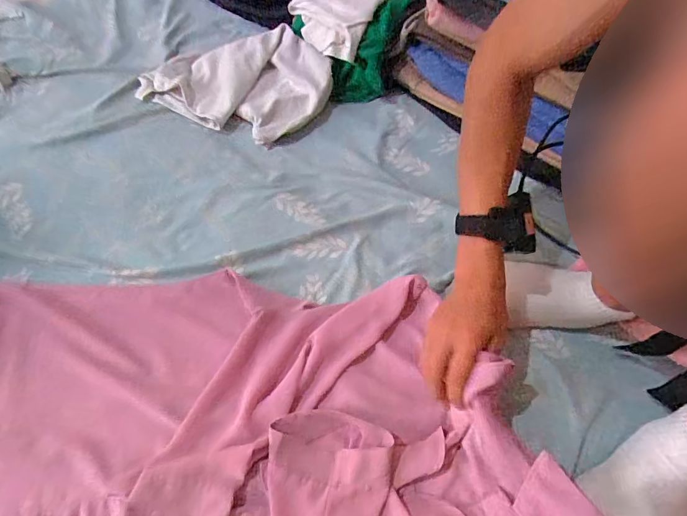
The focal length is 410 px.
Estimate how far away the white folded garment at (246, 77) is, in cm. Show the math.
Opposite edges: (141, 100), (315, 48)
Real size ≈ 30.8 cm
Size in pixels = sqrt((315 - 141)^2 + (100 - 48)^2) = 182 px
Distance = focal length * real size / size in pixels = 410 * 30.8 / 182 = 69.4 cm
